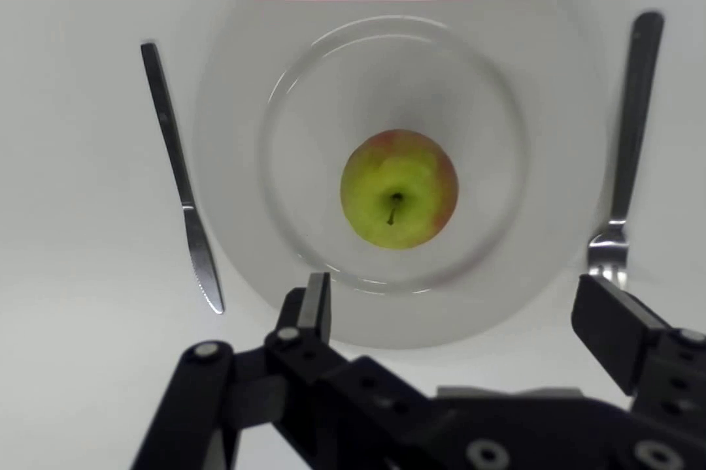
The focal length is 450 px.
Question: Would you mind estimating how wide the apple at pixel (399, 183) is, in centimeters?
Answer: 6.4

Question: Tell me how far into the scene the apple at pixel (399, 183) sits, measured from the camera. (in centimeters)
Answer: 23.2

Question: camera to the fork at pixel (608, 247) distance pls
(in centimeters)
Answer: 29.6

